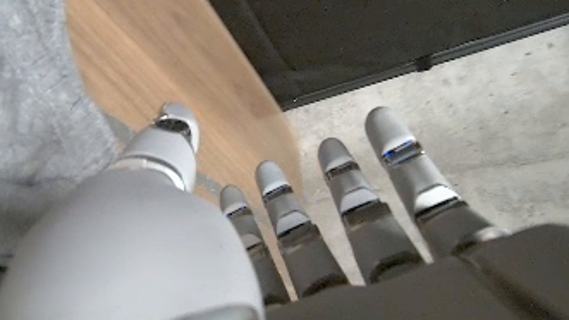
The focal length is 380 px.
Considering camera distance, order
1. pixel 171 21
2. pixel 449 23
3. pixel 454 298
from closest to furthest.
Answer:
pixel 454 298, pixel 171 21, pixel 449 23

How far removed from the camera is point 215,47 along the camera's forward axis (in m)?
0.55

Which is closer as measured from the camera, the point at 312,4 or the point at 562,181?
the point at 312,4

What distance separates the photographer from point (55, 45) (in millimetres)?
241

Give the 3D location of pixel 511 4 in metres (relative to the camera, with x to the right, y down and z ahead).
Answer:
(0.348, -0.221, 0.698)

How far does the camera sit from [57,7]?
249 millimetres

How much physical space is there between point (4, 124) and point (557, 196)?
34.75 inches

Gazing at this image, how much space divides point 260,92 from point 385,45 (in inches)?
9.35

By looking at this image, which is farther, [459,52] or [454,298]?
[459,52]

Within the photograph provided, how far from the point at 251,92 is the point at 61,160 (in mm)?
467

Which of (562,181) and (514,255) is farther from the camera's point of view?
(562,181)

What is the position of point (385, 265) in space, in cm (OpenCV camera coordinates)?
(2.6, 2.6, 10.4)

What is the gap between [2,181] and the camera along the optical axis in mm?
167

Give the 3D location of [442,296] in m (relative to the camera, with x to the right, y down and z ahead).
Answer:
(0.026, 0.022, 0.069)

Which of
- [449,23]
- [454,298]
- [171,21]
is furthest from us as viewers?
[449,23]

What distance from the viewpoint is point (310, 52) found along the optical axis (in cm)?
72.8

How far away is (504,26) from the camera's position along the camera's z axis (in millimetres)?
749

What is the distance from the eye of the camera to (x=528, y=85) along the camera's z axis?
863 millimetres

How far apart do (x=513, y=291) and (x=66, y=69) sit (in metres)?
0.27

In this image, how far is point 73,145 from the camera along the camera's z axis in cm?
22.9

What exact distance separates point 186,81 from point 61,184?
0.838 ft

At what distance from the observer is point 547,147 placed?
0.82 meters

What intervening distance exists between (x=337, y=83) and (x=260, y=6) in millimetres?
281
